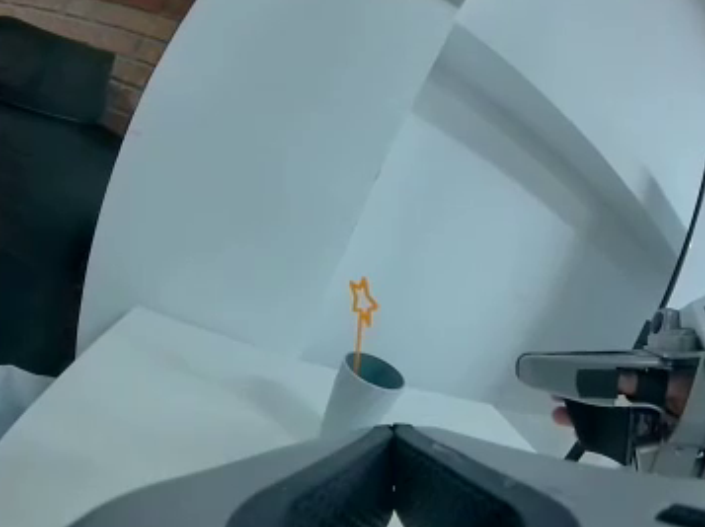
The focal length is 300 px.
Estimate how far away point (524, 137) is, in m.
0.715
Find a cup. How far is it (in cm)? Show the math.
Location: (362, 401)
Edges: (331, 390), (390, 409)
Size in pixels = sqrt((390 - 331)**2 + (409 - 390)**2) = 62 px
True size ~ 6.8 cm
Depth = focal length * true size / size in pixels = 300 * 6.8 / 62 = 32.9 cm
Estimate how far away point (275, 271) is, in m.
0.472
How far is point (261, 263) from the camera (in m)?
0.462
